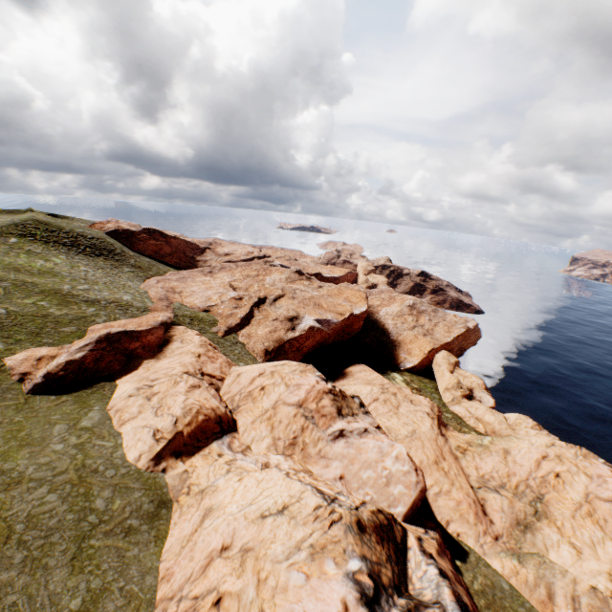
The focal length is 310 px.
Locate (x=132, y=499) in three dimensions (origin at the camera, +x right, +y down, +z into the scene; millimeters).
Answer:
(-8978, 10016, 15828)

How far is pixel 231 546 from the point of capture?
11945 millimetres

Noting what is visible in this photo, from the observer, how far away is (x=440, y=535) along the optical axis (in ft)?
69.1

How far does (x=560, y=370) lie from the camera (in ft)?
207

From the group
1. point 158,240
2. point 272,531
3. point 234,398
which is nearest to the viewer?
point 272,531

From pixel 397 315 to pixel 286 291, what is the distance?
93.5 feet

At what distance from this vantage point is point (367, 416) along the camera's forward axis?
2536 cm

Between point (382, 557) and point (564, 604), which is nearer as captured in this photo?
point (382, 557)

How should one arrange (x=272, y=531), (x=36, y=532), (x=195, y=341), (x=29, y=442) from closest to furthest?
(x=272, y=531), (x=36, y=532), (x=29, y=442), (x=195, y=341)

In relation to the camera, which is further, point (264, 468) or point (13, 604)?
point (264, 468)

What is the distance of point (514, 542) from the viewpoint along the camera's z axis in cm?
2217

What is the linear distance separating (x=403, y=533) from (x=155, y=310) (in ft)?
120

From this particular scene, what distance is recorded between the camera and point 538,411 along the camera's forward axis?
48688 mm

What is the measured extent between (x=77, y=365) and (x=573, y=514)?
40.0 m

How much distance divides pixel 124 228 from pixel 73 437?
5867 cm

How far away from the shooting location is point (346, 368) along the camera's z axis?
44344 millimetres

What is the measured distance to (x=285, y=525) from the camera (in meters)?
12.2

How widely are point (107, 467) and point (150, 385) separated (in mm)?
7478

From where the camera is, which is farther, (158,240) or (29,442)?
(158,240)

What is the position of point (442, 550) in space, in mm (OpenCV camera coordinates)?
(7897, 14160, 17734)

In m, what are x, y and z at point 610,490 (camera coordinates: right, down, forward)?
(24.00, 14.50, 24.11)

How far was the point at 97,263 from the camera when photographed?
164 ft

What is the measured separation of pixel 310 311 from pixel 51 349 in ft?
98.6
